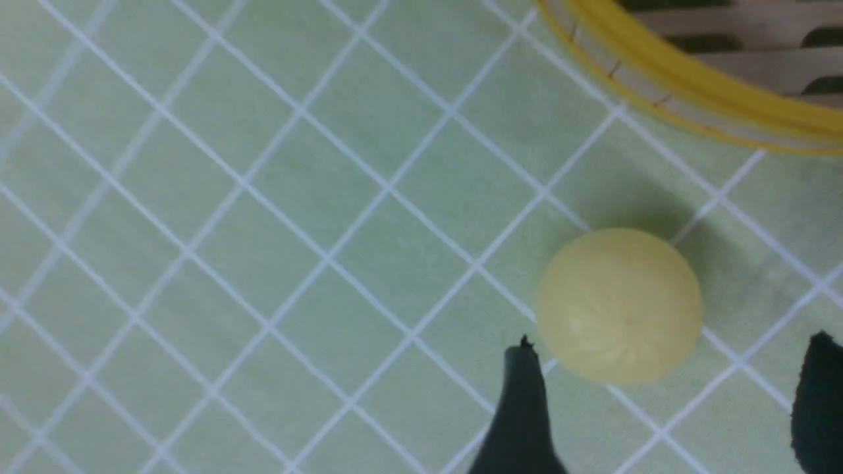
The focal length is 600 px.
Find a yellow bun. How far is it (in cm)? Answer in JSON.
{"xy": [619, 305], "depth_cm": 18.9}
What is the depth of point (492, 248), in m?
0.234
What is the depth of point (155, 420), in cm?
26.8
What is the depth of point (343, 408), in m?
0.252
